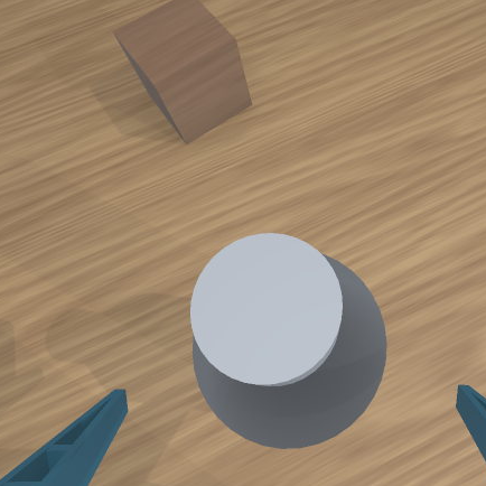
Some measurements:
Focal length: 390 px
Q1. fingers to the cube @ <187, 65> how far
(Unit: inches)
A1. 8.7 in

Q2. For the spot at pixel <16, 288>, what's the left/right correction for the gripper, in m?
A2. 0.186 m left

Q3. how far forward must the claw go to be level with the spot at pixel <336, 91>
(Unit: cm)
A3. 23.7 cm

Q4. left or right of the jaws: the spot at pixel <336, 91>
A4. right

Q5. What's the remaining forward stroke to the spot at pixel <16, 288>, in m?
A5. 0.160 m

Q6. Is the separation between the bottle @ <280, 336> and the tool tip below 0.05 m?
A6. yes

